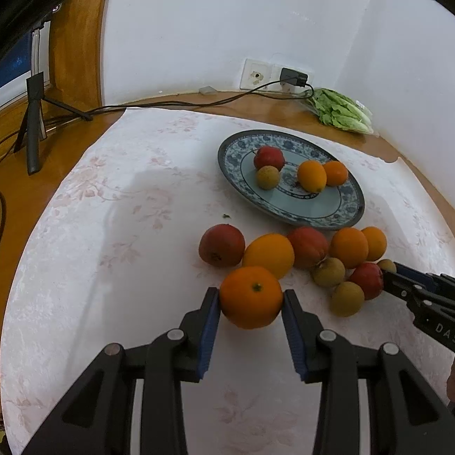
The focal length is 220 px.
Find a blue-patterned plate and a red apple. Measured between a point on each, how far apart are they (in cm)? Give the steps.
Blue-patterned plate: pixel (332, 209), depth ≈ 21.8 cm
Red apple: pixel (268, 155), depth ≈ 20.7 cm
Gap in the image plane ≈ 8.8 cm
Depth gap = 21.8 - 20.7 = 1.1 cm
Distance = sqrt(gap in the image plane^2 + depth gap^2) = sqrt(8.8^2 + 1.1^2) = 8.9 cm
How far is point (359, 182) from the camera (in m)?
0.285
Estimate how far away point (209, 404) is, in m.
0.096
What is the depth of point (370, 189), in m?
0.284
